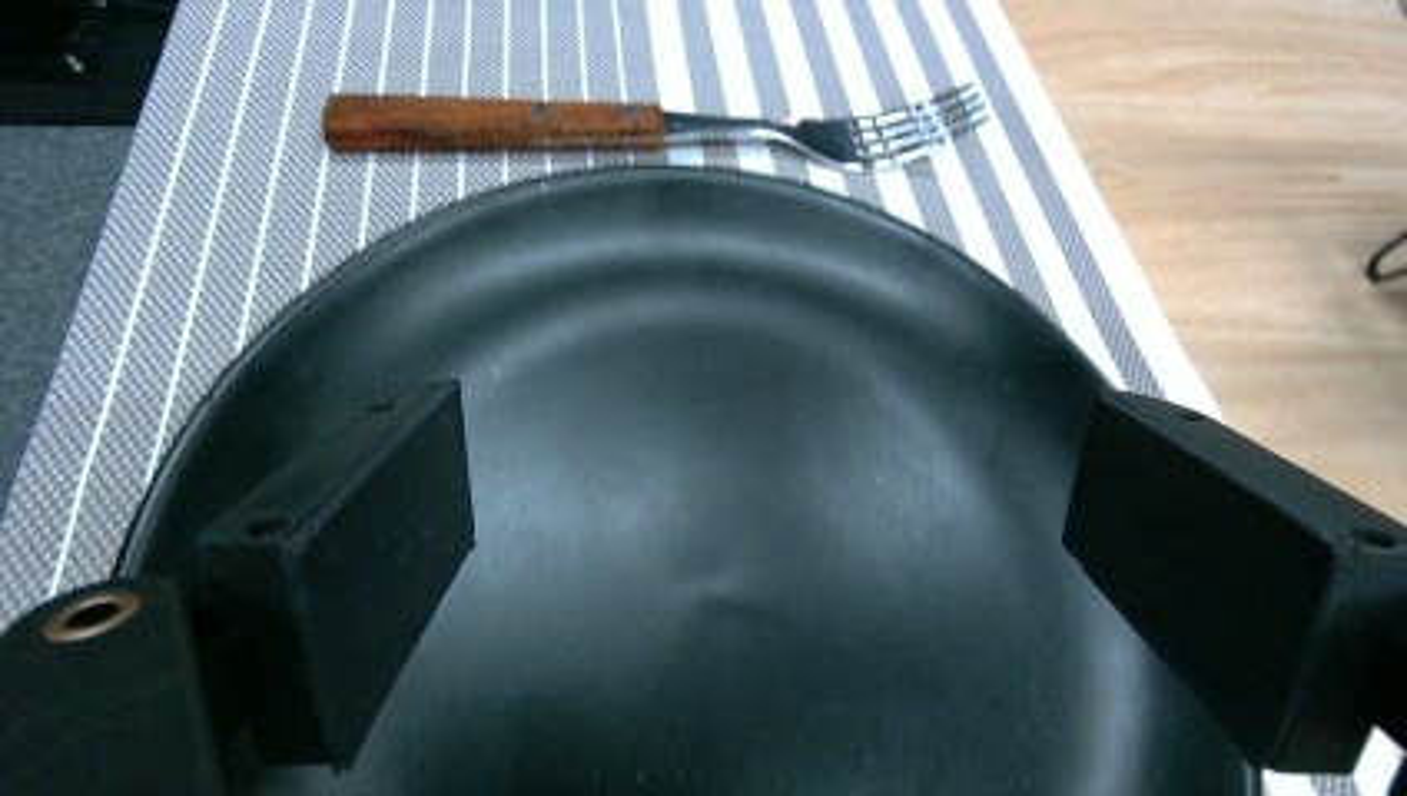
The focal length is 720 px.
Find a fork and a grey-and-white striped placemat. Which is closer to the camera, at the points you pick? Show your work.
Fork: pixel (890, 137), depth ≈ 24.5 cm
Grey-and-white striped placemat: pixel (240, 213), depth ≈ 19.4 cm
Depths: 19.4 < 24.5
Closer: grey-and-white striped placemat
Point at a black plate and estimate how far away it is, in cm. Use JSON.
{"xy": [774, 605], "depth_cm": 15.8}
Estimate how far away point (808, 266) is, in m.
0.191
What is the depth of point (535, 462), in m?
0.165
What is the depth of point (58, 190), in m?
0.906
